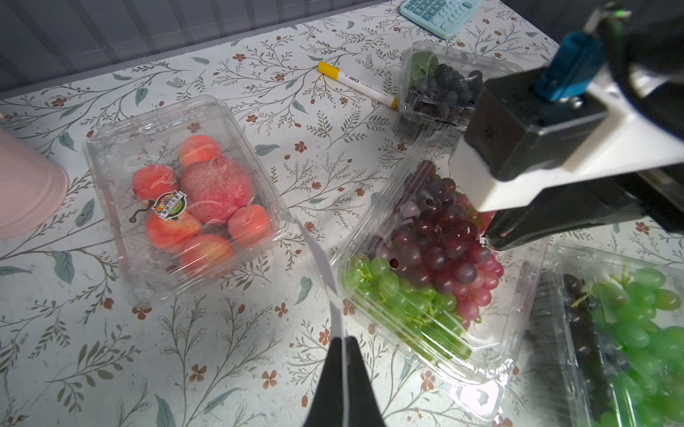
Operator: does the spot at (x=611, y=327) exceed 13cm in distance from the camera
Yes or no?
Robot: Yes.
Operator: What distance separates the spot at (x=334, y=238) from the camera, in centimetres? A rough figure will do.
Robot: 28
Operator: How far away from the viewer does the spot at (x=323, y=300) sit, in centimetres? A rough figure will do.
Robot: 25
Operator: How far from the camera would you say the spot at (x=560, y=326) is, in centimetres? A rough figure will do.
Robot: 22
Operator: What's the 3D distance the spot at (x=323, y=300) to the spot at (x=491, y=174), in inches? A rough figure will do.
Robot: 8
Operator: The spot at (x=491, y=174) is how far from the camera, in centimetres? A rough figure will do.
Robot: 10
